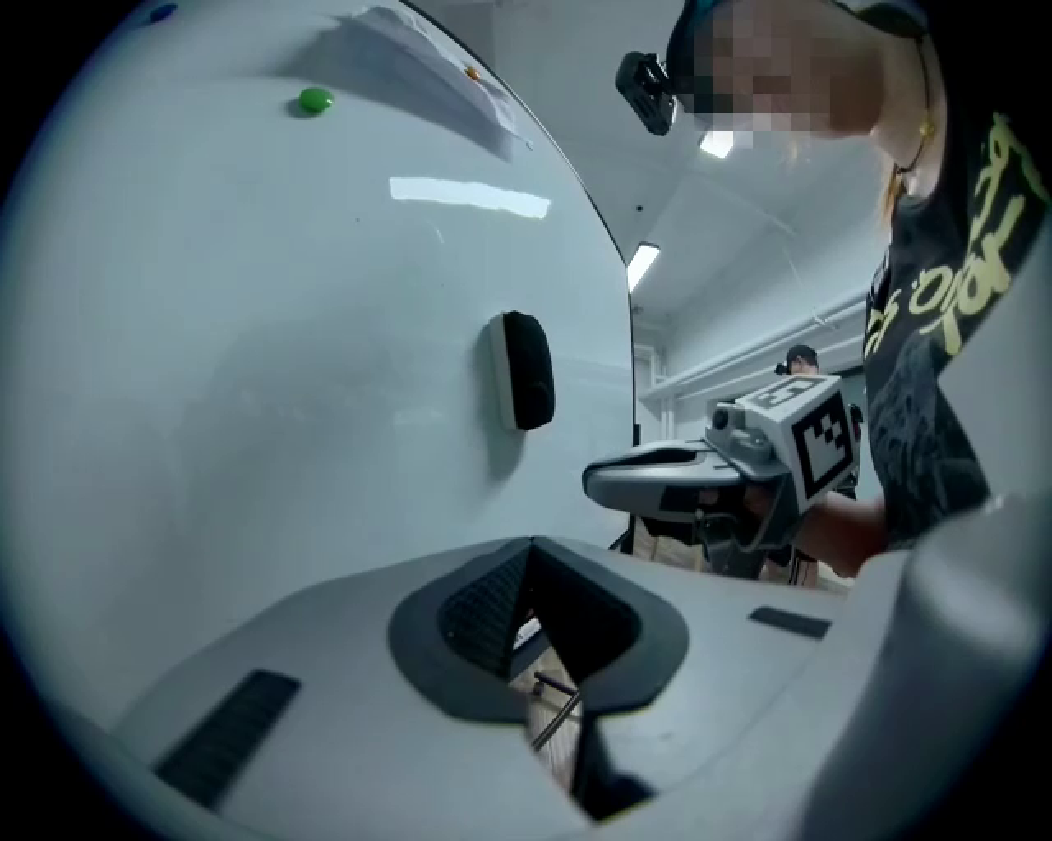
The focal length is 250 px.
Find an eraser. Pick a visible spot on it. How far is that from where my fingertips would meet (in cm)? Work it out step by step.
Where the fingertips would meet: pixel (540, 533), depth: about 11.0 cm
Eraser: pixel (521, 370), depth: about 20.3 cm
Ahead = object depth - fingertip depth = 20.3 - 11.0 = 9.3 cm
Right of the fingertips: about -0.9 cm
Down from the fingertips: about -9.4 cm
Distance = sqrt(ahead^2 + right^2 + down^2) = sqrt(9.3^2 + (-0.9)^2 + (-9.4)^2) = 13.3 cm
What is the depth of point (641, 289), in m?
2.852
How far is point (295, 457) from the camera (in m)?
0.101
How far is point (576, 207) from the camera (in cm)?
40.6
